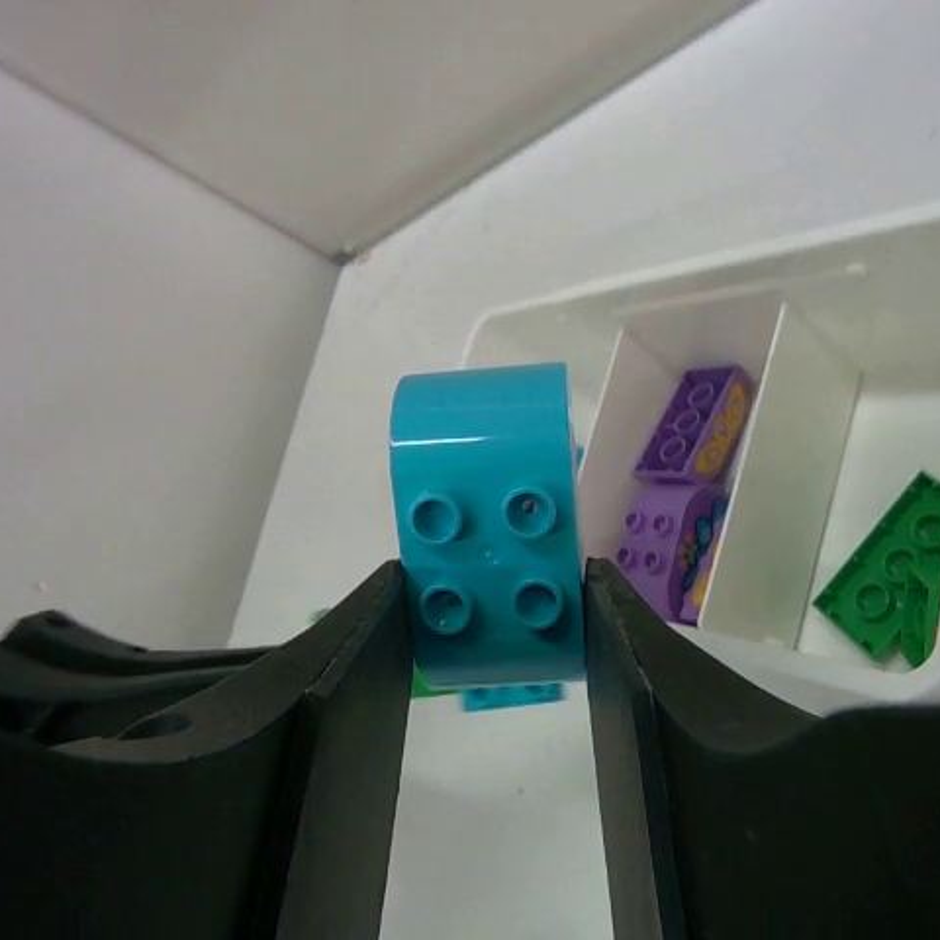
Operator: To carry the rounded teal lego at (482, 461) over to the purple lego at (662, 533), should the arm head toward the right side of the frame?
Robot: yes
Operator: A person facing toward the camera: which side of the purple lego at (662, 533) is the green lego at (884, 598) on for them, right or left?
Robot: left
Operator: Would a rightward swipe starting at the rounded teal lego at (482, 461), as seen by the camera, head toward the green lego at (884, 598)?
Robot: yes
Operator: If the two objects were slid sideways until they lined up along the camera's line of sight, which would be blocked from view, the green lego at (884, 598) or the rounded teal lego at (482, 461)?
Robot: the green lego
Operator: If the green lego at (884, 598) and the rounded teal lego at (482, 461) swapped places, would the green lego at (884, 598) end up farther from the camera than it is now?
Robot: no
